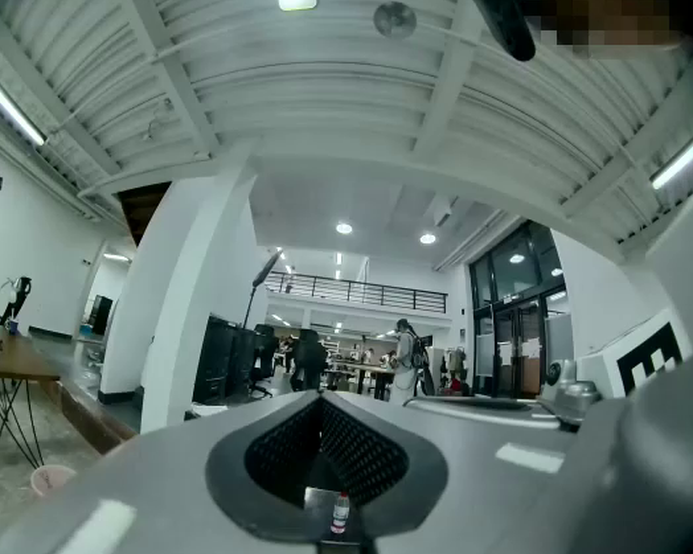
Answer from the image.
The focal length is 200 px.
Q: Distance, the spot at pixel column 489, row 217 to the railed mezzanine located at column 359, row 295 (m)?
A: 4.68
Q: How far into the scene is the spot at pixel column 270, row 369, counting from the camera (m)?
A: 2.63
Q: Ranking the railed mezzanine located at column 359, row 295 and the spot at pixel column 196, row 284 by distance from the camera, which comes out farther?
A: railed mezzanine located at column 359, row 295
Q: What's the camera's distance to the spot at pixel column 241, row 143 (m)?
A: 1.46
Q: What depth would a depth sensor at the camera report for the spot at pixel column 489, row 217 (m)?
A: 4.74
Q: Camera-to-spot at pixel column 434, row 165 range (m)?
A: 1.51
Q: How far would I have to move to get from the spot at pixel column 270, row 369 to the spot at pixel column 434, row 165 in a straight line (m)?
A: 3.15
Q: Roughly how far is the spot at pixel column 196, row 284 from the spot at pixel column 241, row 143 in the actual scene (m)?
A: 1.35
